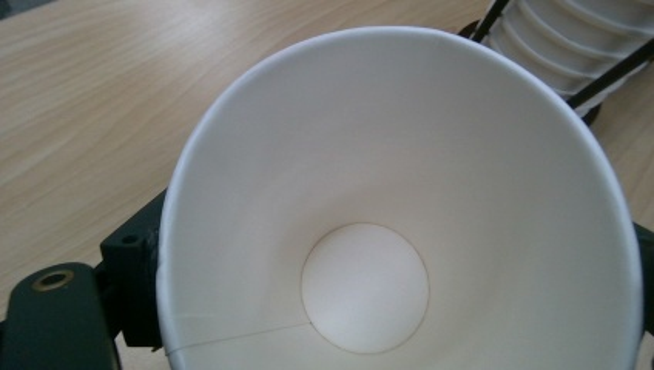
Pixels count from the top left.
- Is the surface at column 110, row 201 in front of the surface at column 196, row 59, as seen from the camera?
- yes
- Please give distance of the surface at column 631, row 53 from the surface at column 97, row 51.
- 30.0 centimetres
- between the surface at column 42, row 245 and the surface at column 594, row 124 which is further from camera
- the surface at column 594, row 124
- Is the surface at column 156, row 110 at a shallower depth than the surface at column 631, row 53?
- no
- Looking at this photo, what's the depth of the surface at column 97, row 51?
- 22.0 centimetres
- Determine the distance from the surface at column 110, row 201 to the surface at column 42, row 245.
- 3.6 centimetres
